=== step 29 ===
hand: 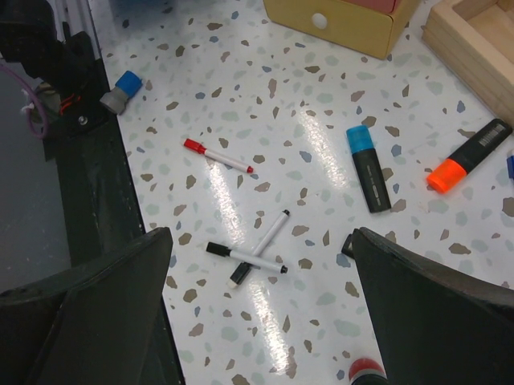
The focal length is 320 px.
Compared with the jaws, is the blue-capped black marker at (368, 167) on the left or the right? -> right
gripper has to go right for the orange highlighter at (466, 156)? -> Yes
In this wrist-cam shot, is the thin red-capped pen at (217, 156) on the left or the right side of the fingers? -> left
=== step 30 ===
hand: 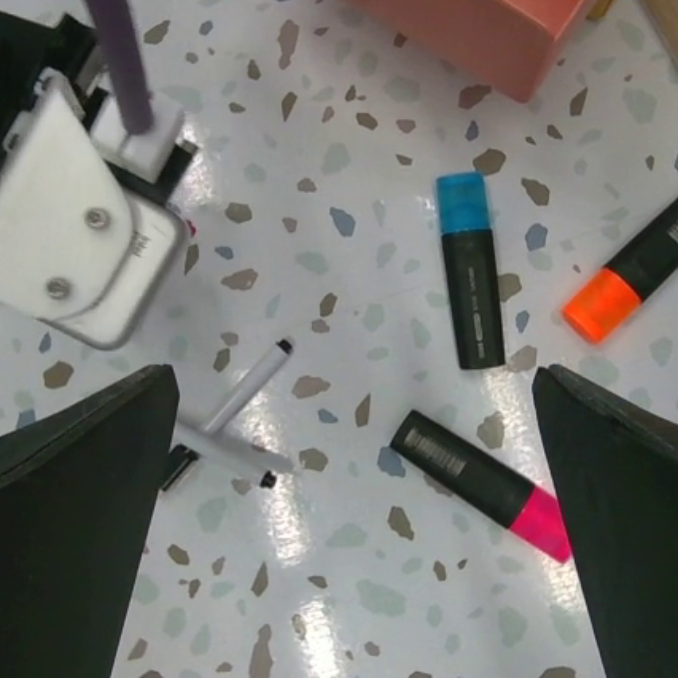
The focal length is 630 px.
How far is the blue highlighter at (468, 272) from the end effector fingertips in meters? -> 0.193
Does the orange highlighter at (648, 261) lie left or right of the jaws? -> right
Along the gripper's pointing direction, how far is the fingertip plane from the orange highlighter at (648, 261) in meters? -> 0.142
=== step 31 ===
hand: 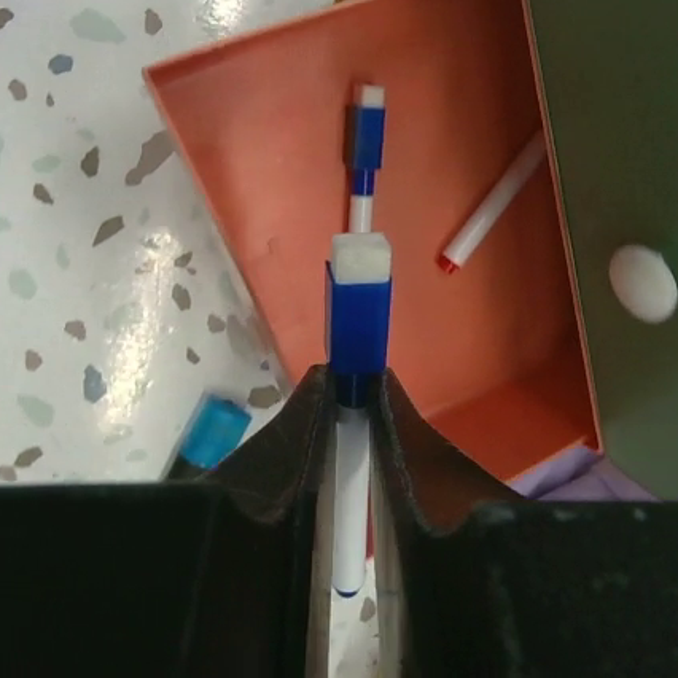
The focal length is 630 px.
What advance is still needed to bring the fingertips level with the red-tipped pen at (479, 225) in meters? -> 0.112
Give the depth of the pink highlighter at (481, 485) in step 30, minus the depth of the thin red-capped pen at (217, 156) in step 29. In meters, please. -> -0.104
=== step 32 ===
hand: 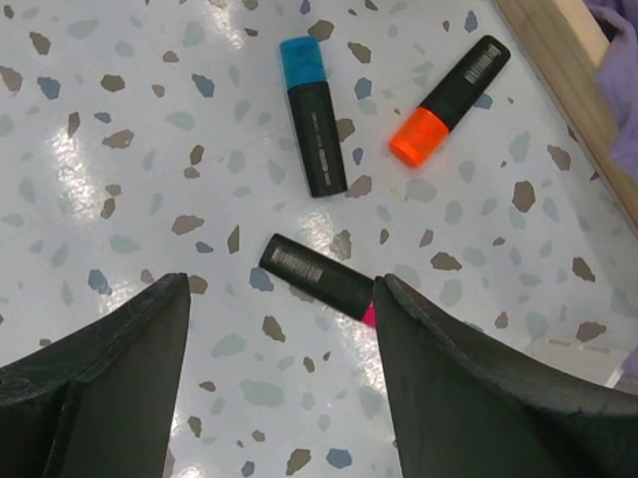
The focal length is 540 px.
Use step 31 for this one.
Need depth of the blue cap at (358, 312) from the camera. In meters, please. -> 0.131
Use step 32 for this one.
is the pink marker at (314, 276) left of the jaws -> No
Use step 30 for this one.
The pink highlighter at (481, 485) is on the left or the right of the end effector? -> right
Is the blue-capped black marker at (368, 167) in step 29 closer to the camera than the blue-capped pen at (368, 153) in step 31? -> No
